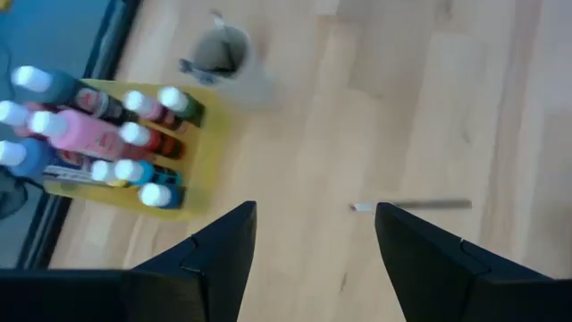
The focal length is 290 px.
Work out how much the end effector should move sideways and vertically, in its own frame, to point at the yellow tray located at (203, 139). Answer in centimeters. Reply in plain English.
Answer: Move the gripper 13.4 centimetres to the left and 5.4 centimetres down.
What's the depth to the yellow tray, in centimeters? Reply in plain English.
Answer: 41.4 centimetres.
